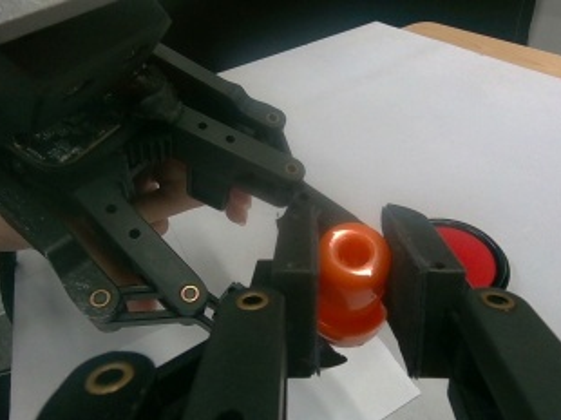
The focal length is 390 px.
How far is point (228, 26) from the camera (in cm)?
57.8
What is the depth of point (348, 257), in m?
0.093
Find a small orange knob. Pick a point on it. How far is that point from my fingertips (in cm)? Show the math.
Where the fingertips would meet: pixel (347, 239), depth: about 11.2 cm
Small orange knob: pixel (355, 254), depth: about 9.3 cm
Ahead = object depth - fingertip depth = 9.3 - 11.2 = -1.9 cm
Right of the fingertips: about 0.1 cm
Down from the fingertips: about 0.2 cm
Total distance = sqrt(ahead^2 + right^2 + down^2) = sqrt((-1.9)^2 + 0.1^2 + 0.2^2) = 1.9 cm
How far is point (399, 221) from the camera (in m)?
0.094
